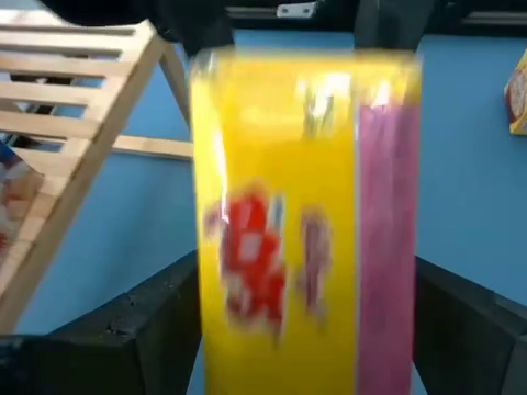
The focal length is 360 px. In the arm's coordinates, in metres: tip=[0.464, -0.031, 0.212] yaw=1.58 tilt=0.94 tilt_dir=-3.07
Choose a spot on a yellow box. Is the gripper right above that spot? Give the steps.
Yellow box: pixel (303, 219)
Going straight down, the gripper lands at: (299, 262)
Offset right in the picture ≈ 0.002 m
Offset up in the picture ≈ -0.007 m (as if seen from straight overhead; perspective puts the point's pixel above the landing spot)
Picture right, in the arm's axes = (cos(yaw), sin(yaw)) = (cos(1.58), sin(1.58)) = (-0.009, 1.000)
Picture up, in the arm's axes = (-sin(yaw), cos(yaw)) = (-1.000, -0.009)
Move = offset right × picture right + offset up × picture up = 0.002 × (-0.009, 1.000) + (-0.007) × (-1.000, -0.009) = (0.007, 0.002) m
Target = tip + move = (0.464, -0.031) + (0.007, 0.002) = (0.471, -0.029) m
Distance to move = √(0.007² + 0.002²) = 0.007 m
Lined up (within 0.02 m)? 0.007 < 0.02, so yes
